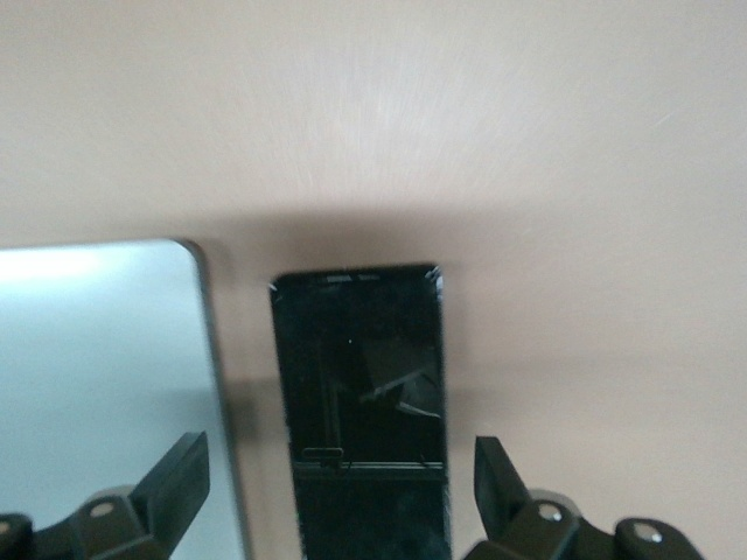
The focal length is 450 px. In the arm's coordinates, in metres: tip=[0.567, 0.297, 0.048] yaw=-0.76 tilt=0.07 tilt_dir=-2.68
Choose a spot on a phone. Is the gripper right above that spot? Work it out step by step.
Phone: at (358, 397)
Going straight down, the gripper lands at: (353, 403)
Offset right in the image ~ 0.003 m
Offset up in the image ~ 0.003 m
Image right, in the arm's axes = (cos(yaw), sin(yaw)) = (cos(-0.76), sin(-0.76)) = (0.725, -0.689)
Image up, in the arm's axes = (-sin(yaw), cos(yaw)) = (0.689, 0.725)
Move = offset right * image right + offset up * image up = 0.003 * (0.725, -0.689) + 0.003 * (0.689, 0.725) = (0.004, 0.000) m
Target = tip + move = (0.567, 0.297) + (0.004, 0.000) = (0.571, 0.297) m
Length of the move = sqrt(0.004**2 + 0.000**2) = 0.004 m
Lined up (within 0.02 m)? 0.004 < 0.02, so yes
